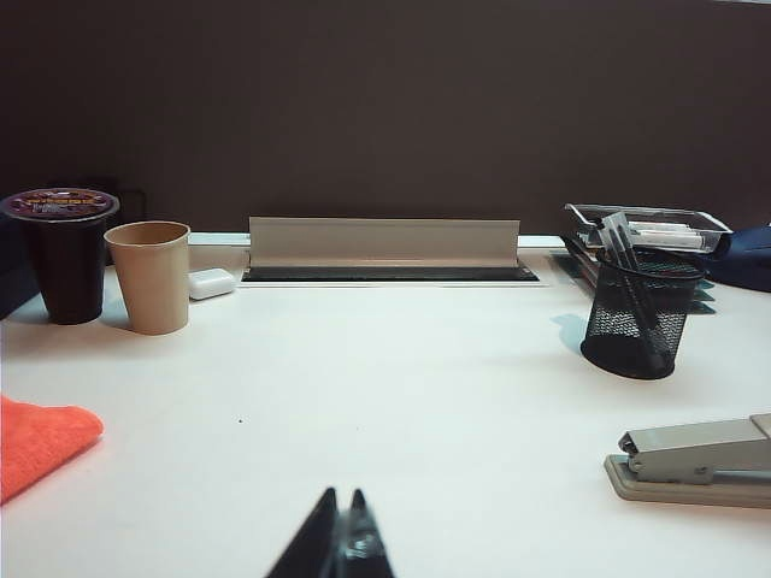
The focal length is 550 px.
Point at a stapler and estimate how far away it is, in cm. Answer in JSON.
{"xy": [713, 463], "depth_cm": 34.6}
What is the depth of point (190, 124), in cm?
69.5
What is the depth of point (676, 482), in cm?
35.5
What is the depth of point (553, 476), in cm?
37.0
